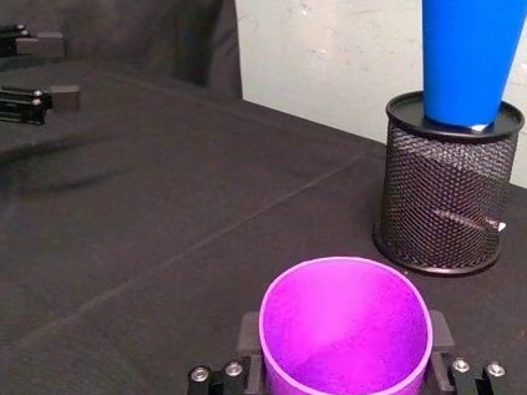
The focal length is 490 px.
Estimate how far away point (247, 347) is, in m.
0.146
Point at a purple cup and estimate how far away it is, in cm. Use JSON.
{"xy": [345, 328], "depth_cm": 17.3}
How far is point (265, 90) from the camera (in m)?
1.048
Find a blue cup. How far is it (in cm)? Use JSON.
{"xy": [472, 14], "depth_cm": 25.5}
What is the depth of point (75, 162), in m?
0.472
